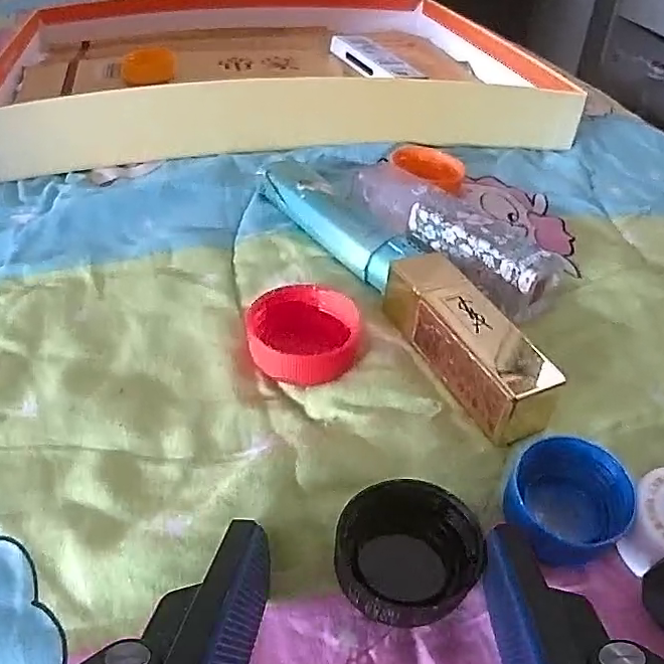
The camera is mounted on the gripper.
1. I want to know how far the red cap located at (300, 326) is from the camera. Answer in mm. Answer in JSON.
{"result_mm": 174}
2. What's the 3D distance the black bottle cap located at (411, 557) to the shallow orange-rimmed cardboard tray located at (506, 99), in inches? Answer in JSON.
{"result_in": 9.2}
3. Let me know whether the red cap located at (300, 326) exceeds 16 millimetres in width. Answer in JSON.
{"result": true}
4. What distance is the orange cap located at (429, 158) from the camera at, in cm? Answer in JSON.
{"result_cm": 25.0}
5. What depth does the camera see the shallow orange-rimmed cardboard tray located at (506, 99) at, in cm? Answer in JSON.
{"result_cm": 27.6}
